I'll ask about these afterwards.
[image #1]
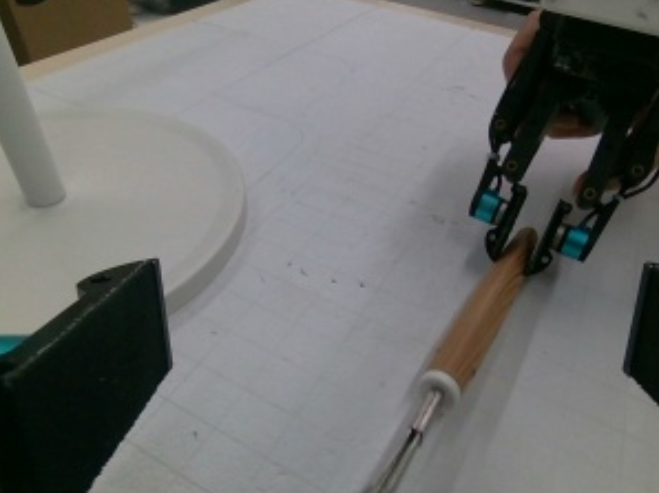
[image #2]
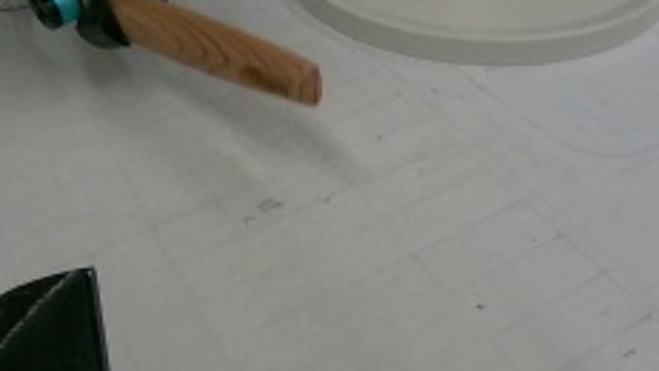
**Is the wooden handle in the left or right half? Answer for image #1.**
right

